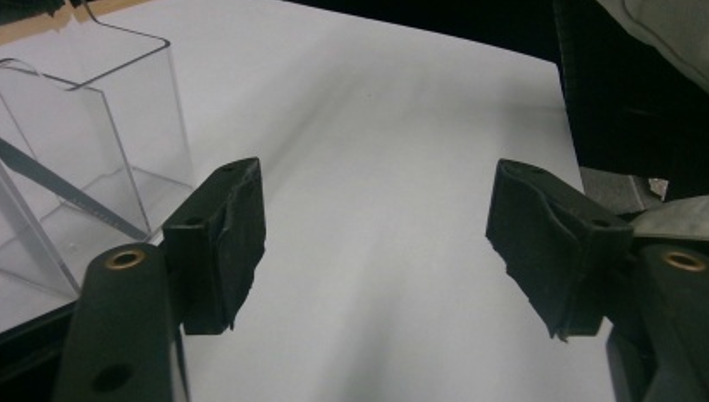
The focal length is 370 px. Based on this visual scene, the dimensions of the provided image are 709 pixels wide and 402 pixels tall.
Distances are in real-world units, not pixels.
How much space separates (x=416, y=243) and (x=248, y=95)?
19.6 centimetres

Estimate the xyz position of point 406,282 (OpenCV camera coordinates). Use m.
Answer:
(0.026, 0.042, 0.191)

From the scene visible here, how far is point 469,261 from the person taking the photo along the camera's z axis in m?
0.207

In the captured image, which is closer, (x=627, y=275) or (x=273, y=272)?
(x=627, y=275)

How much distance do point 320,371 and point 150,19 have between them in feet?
1.431

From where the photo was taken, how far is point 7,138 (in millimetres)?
110

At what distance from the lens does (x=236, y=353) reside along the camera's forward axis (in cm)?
15.4

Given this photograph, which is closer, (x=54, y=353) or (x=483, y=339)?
(x=54, y=353)

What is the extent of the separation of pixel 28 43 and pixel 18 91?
7.5cm

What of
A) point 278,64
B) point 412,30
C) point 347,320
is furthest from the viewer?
point 412,30

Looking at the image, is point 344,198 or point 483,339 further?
point 344,198

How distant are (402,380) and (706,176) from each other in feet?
1.274

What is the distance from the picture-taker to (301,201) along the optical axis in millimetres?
226

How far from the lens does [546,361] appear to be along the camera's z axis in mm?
168

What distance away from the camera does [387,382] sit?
0.501 ft

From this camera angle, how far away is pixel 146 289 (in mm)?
65

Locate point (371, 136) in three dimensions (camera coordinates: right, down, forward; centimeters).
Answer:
(1.3, -5.0, 29.0)

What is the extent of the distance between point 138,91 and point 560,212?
16.0 cm

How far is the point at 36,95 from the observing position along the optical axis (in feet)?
0.373

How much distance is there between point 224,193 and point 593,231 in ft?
0.254

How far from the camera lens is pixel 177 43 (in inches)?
14.72

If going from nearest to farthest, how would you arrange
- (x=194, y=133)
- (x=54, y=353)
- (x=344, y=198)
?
(x=54, y=353), (x=344, y=198), (x=194, y=133)

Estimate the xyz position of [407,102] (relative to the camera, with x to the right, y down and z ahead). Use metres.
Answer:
(0.048, -0.090, 0.339)
